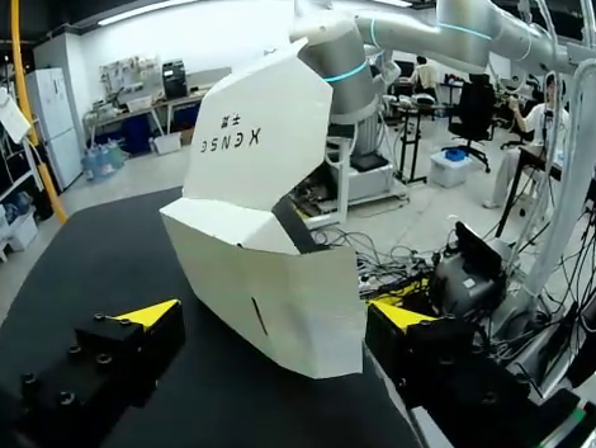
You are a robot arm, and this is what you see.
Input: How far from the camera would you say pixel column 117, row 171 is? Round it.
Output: ~11 ft
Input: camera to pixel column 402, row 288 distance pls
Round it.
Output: ~4 ft
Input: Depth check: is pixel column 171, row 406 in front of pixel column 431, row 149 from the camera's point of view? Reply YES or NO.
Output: YES
